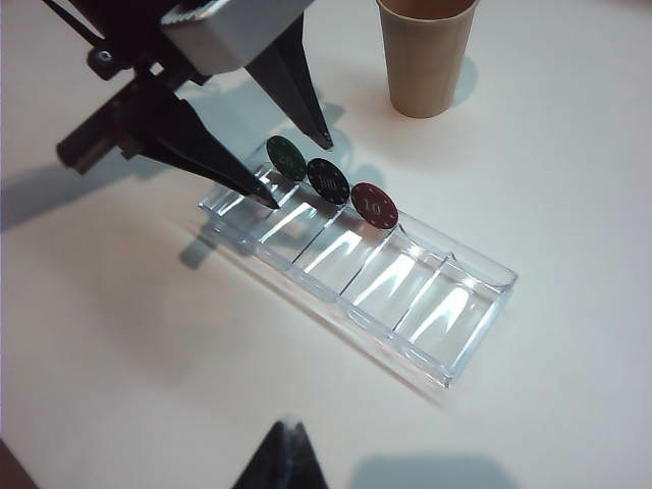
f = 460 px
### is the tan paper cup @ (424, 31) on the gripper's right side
Yes.

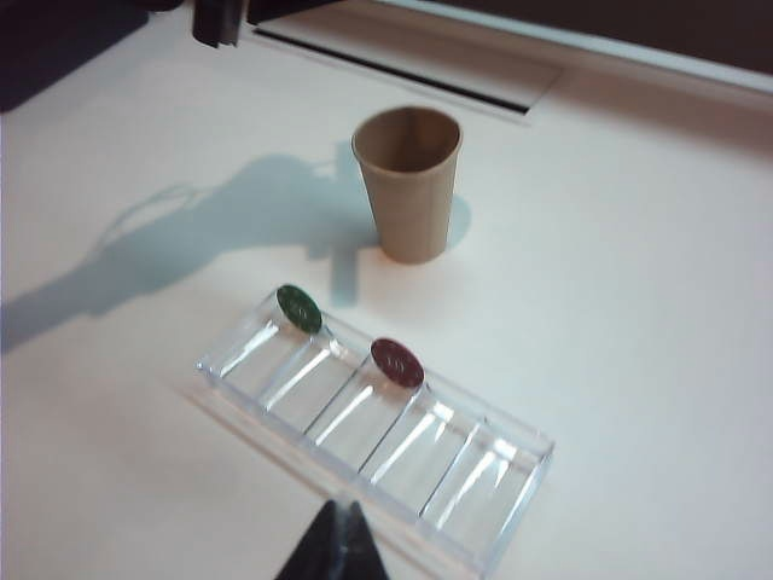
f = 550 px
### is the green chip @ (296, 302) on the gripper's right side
No.

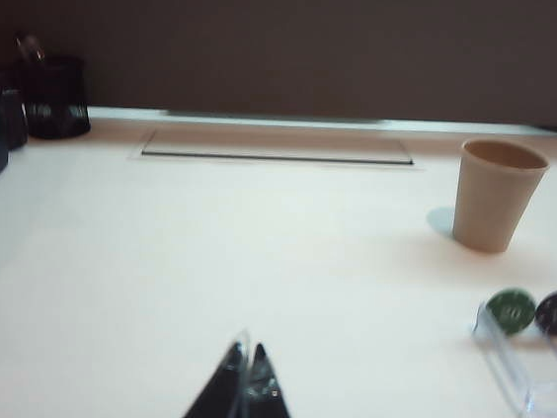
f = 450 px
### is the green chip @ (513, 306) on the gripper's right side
Yes.

